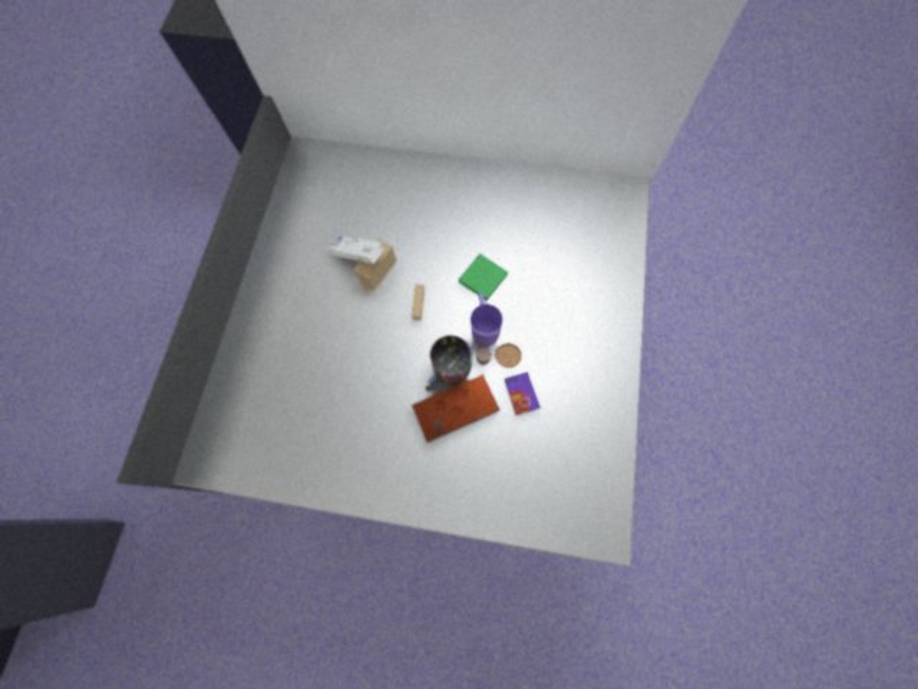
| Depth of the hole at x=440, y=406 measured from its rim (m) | 0.01 |
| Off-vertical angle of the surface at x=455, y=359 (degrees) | 90 |
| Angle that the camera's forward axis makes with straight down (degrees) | 19 |
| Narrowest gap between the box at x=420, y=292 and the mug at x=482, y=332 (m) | 0.11 |
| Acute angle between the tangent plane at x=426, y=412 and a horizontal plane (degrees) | 1 |
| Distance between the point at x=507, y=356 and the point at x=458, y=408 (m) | 0.16 |
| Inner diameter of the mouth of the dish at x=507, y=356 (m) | 0.06 |
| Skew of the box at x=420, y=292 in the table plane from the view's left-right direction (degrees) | 86 |
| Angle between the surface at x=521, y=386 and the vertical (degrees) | 90 |
